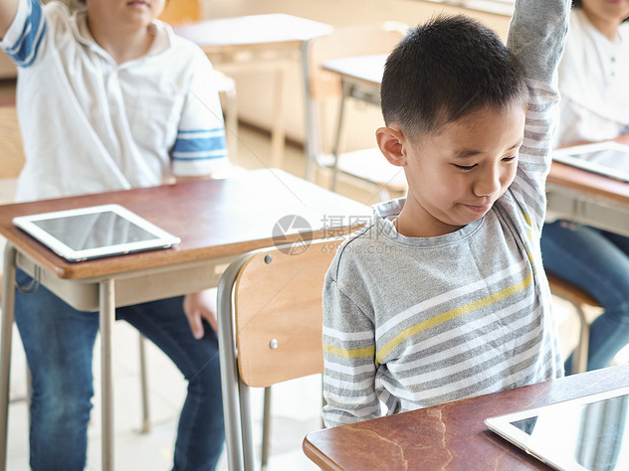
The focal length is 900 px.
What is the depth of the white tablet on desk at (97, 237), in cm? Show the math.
Endpoints: (13, 219), (180, 241)
Physical size ≈ 27.5 cm
Apparent size = √((180 - 13)² + (241 - 219)²) = 168 px
Distance = focal length · physical size / apparent size = 900 · 27.5 / 168 = 147.3 cm
